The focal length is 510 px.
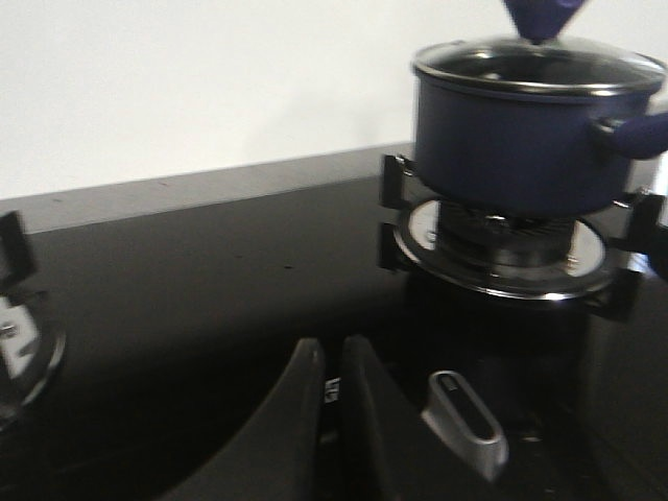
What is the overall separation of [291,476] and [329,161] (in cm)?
55.6

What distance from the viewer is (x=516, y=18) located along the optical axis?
0.344m

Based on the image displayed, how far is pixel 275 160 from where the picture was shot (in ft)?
1.983

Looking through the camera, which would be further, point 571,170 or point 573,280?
point 573,280

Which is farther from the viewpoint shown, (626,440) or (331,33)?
(331,33)

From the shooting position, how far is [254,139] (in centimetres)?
58.2

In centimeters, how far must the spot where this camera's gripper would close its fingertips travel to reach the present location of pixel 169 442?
18.5

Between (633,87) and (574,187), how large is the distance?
0.212ft

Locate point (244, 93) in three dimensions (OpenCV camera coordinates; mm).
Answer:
(-97, -147, 555)

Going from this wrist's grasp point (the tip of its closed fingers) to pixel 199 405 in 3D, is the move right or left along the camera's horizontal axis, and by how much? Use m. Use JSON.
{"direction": "left", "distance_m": 0.074}

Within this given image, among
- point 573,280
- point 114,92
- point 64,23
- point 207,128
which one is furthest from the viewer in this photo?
point 207,128

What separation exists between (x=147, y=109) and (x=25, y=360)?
0.294m

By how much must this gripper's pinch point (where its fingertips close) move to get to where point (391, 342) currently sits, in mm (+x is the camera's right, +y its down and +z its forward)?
(37, 40, 215)

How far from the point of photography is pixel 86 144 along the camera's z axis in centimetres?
51.4

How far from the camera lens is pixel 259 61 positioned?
1.791 feet

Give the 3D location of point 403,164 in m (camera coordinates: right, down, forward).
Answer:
(0.060, -0.057, 0.446)

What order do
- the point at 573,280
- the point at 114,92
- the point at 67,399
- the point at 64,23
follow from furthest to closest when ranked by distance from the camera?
the point at 114,92
the point at 64,23
the point at 573,280
the point at 67,399

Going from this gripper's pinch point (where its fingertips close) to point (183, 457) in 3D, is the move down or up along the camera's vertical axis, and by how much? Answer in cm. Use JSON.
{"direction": "down", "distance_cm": 7.9}

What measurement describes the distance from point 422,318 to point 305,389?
0.274 metres

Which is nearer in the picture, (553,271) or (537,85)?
(537,85)

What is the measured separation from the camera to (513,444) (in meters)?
0.263

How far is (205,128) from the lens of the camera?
1.817 ft

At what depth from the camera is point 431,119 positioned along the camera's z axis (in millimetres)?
350

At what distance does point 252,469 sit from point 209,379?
25.2cm

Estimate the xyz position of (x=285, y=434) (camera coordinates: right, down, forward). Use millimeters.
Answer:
(-7, 30, 75)

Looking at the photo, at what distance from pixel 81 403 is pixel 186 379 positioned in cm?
5.6

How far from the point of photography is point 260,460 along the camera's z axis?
68mm
